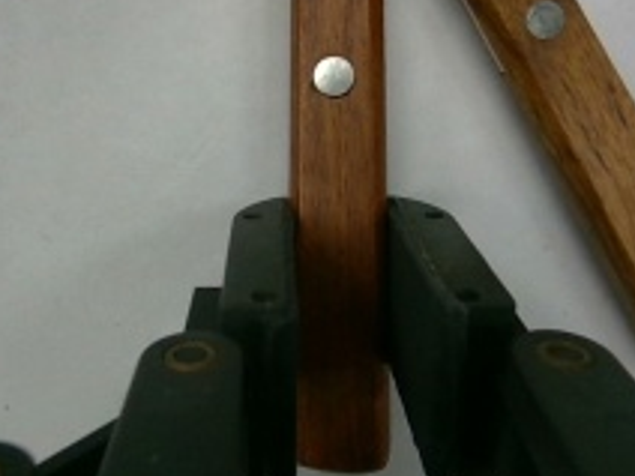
Looking through the camera, point [181, 145] is about 0.11 meters away.
Taking point [468, 459] as the reference, the fork handle at [579, 118] is farther away by 0.03 meters.
Looking through the camera, point [513, 282] is about 0.11 meters away.
The segment joining the fork handle at [579, 118] and the knife handle at [336, 145] has a length of 0.04 meters.
The estimated distance from point [459, 264] to point [310, 10] is 0.04 meters.
Along the camera's viewing axis, the knife handle at [336, 145] is 0.09 meters out.
As the crow flies, point [468, 459] to point [459, 157] is 0.05 meters.
Of point [459, 264] and point [459, 157], the lower depth value goes to point [459, 264].
